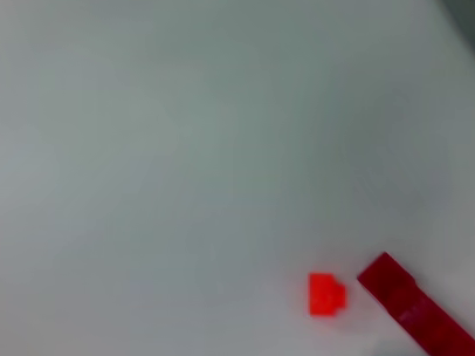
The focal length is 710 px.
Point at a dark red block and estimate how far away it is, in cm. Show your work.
Position in the image: (445, 341)
Edge pixels: (405, 329), (434, 301)
Span in pixels = √((434 - 405)² + (329 - 301)²) = 40 px
Actual span ≈ 1.5 cm
Depth = focal length · actual span / span in pixels = 710 · 1.5 / 40 = 26.6 cm
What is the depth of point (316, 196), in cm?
29.5
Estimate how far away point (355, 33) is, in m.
0.312
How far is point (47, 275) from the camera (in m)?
0.302
